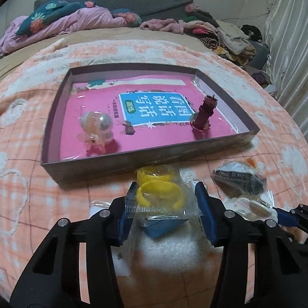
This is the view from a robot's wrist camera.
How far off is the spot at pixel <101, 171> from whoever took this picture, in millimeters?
about 138 millimeters
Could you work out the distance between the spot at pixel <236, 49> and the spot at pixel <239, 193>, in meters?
about 1.74 meters
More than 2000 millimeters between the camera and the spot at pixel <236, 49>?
no
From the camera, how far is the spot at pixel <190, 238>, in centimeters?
about 13 centimeters
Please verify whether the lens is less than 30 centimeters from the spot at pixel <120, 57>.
no
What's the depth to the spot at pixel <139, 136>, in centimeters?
about 19 centimeters
